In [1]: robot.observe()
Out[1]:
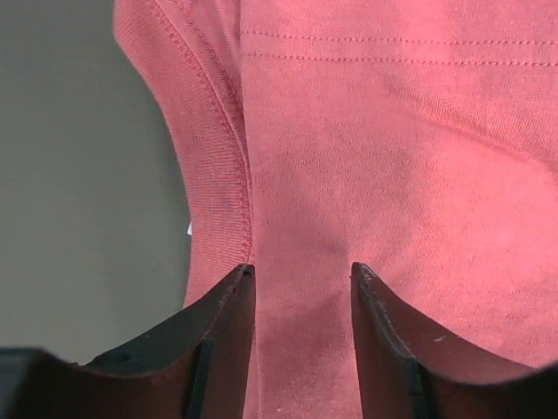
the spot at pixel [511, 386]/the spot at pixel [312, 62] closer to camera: spot at pixel [511, 386]
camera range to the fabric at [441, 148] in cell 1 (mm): 152
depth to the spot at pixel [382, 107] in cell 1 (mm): 152
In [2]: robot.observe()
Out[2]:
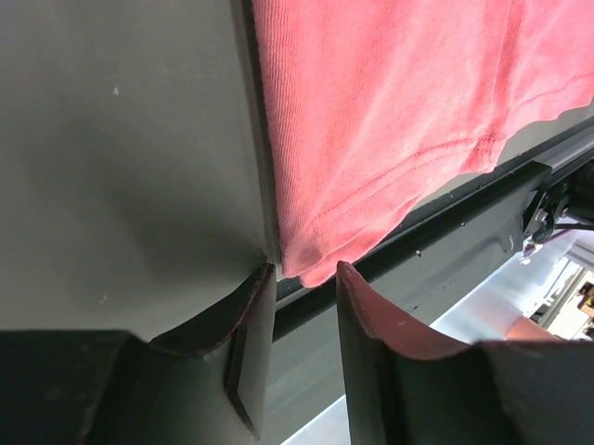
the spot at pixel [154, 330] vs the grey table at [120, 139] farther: spot at pixel [154, 330]
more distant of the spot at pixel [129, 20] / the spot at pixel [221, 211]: spot at pixel [221, 211]
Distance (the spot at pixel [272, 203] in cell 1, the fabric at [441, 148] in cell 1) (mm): 61
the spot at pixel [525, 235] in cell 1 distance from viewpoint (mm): 155
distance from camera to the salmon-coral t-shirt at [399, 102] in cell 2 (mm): 137
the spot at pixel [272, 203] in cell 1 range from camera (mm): 155
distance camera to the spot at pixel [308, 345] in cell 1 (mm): 159
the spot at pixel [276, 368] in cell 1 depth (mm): 159
